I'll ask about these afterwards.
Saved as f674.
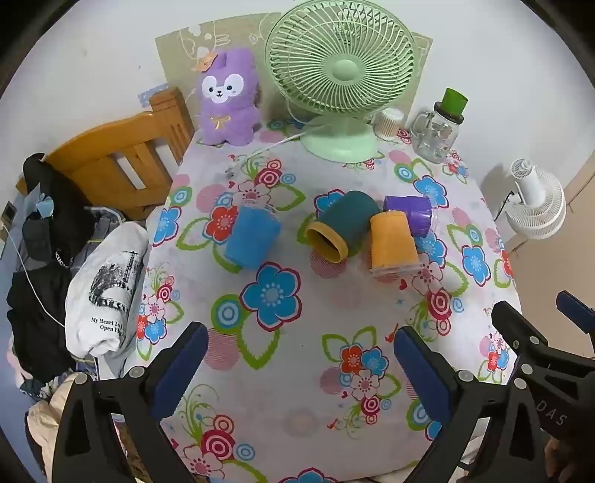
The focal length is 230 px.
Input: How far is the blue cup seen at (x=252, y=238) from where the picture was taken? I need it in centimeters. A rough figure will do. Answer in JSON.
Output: {"value_cm": 29}
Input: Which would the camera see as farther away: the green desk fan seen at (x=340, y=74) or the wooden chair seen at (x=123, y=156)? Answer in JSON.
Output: {"value": "wooden chair"}
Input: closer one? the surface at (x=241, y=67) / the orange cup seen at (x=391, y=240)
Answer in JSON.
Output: {"value": "orange cup seen at (x=391, y=240)"}
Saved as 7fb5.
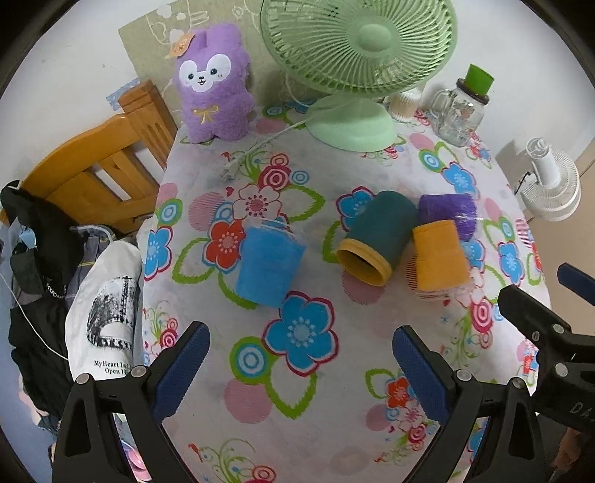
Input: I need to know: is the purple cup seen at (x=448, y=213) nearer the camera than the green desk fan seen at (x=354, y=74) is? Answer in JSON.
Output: {"value": false}
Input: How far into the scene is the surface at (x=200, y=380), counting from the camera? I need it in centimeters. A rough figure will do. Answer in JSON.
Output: {"value_cm": 23}
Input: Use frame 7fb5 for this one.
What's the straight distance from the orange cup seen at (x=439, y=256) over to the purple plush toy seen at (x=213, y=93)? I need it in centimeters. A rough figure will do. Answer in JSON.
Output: {"value_cm": 39}
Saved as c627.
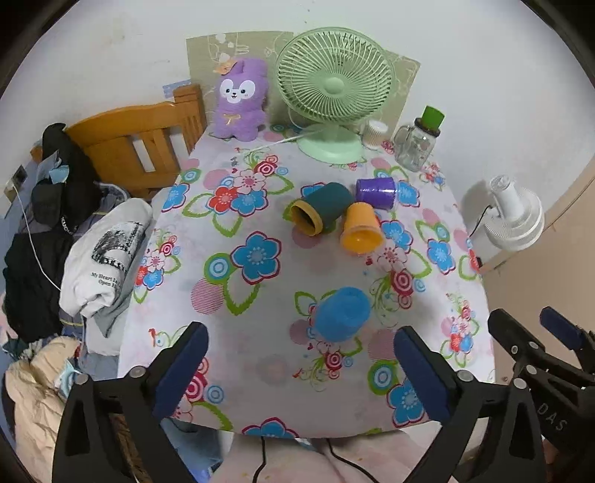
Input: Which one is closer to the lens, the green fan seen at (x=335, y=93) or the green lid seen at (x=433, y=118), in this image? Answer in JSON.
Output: {"value": "green fan"}
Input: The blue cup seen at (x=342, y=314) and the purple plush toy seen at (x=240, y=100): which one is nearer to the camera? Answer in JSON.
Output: {"value": "blue cup"}
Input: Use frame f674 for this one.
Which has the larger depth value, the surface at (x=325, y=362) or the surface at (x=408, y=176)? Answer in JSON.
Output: {"value": "surface at (x=408, y=176)"}
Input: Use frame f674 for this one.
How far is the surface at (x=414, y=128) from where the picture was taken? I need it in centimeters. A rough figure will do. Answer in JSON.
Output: {"value_cm": 43}
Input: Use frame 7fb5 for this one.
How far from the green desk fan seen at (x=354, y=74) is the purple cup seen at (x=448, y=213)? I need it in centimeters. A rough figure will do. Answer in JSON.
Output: {"value_cm": 20}
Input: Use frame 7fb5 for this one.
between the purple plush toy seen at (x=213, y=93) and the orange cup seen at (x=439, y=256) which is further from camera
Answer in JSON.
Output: {"value": "purple plush toy"}
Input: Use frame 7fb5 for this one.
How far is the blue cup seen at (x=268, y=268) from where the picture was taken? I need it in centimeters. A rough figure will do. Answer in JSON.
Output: {"value_cm": 22}
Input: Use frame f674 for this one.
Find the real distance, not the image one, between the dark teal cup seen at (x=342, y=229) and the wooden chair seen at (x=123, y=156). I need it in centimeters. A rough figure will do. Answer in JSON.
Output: {"value_cm": 69}
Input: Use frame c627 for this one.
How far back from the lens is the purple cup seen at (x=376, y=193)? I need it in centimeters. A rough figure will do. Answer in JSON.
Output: {"value_cm": 41}
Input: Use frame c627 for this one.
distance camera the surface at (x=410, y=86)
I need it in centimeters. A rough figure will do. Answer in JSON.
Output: {"value_cm": 43}
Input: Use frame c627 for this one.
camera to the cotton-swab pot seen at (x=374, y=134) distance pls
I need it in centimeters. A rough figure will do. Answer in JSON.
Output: {"value_cm": 52}
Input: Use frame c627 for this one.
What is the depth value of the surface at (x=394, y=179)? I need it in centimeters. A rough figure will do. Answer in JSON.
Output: {"value_cm": 51}
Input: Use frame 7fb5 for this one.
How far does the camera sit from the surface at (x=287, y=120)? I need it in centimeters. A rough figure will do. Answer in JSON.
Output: {"value_cm": 38}
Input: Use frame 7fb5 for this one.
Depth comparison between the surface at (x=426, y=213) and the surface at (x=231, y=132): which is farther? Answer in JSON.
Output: {"value": "surface at (x=231, y=132)"}
